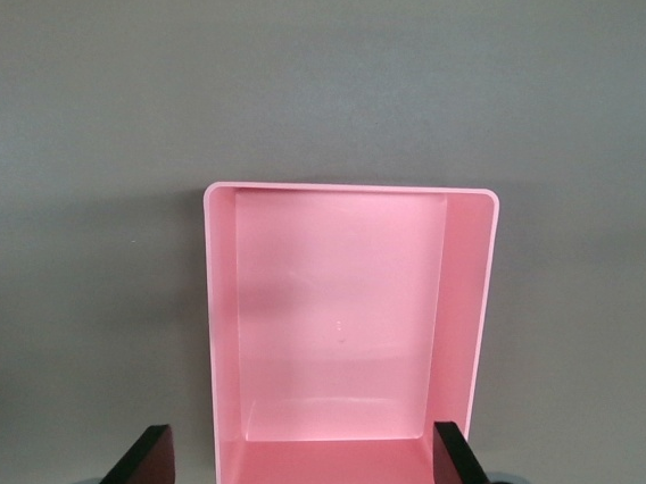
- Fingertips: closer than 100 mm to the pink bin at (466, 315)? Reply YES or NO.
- NO
